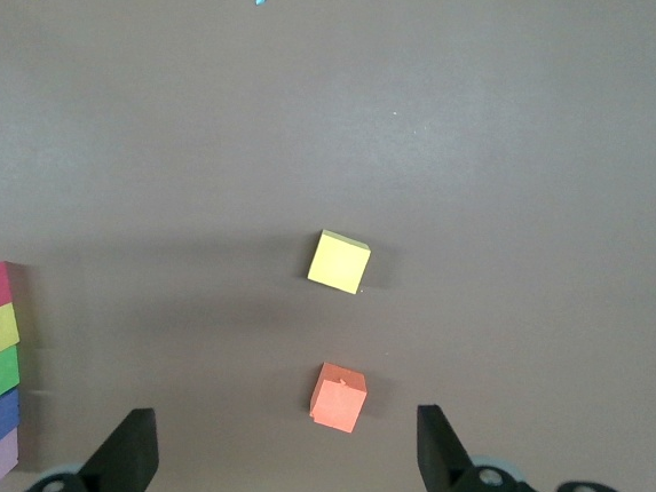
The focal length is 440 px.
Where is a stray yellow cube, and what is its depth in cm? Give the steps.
Position in the image: (341, 258)
Endpoints: (314, 254), (363, 270)
Apparent size = √((363 - 314)² + (270 - 254)²) = 52 px
Real size ≈ 6.3 cm
Distance = focal length · real size / apparent size = 440 · 6.3 / 52 = 53.3 cm
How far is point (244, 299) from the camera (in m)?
0.615
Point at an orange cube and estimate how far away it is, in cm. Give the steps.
Position in the image: (339, 395)
Endpoints: (329, 425), (347, 370)
Apparent size = √((347 - 329)² + (425 - 370)²) = 58 px
Real size ≈ 7.5 cm
Distance = focal length · real size / apparent size = 440 · 7.5 / 58 = 56.9 cm
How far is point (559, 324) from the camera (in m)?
0.609
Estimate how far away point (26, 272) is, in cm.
61.9
